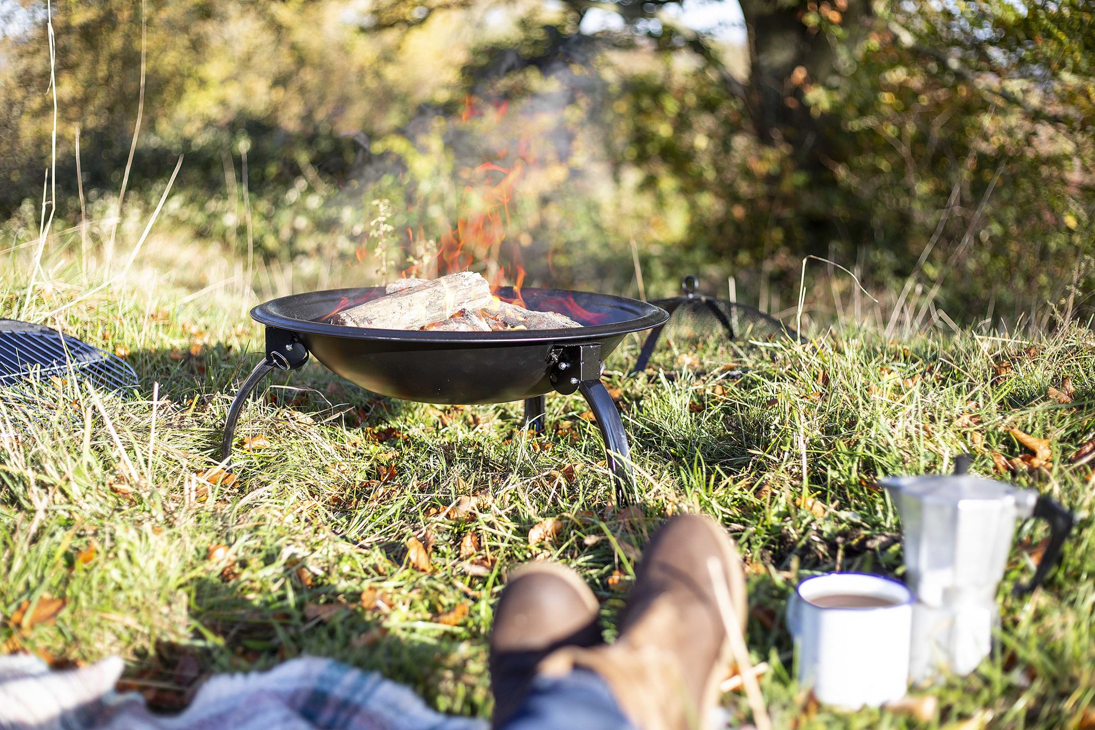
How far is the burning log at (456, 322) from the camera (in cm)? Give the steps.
Edge pixels: (420, 329), (491, 329)
Actual size: about 22.1 cm
Size in pixels = 491 - 420 = 71 px
Focal length: about 780 px
Depth = focal length * actual size / size in pixels = 780 * 22.1 / 71 = 242.8 cm
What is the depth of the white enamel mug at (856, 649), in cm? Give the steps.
Edge pixels: (848, 573), (848, 709)
Actual size: about 25.9 cm
Size in pixels = 709 - 573 = 136 px
Depth = focal length * actual size / size in pixels = 780 * 25.9 / 136 = 148.5 cm
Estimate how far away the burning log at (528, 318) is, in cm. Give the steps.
Edge pixels: (486, 305), (579, 327)
Actual size: about 31.1 cm
Size in pixels = sqrt((579 - 486)^2 + (327 - 305)^2) = 96 px
Depth = focal length * actual size / size in pixels = 780 * 31.1 / 96 = 252.7 cm
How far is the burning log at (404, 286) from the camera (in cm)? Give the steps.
Edge pixels: (385, 293), (429, 280)
Actual size: about 15.4 cm
Size in pixels = sqrt((429 - 385)^2 + (293 - 280)^2) = 46 px
Depth = focal length * actual size / size in pixels = 780 * 15.4 / 46 = 261.1 cm
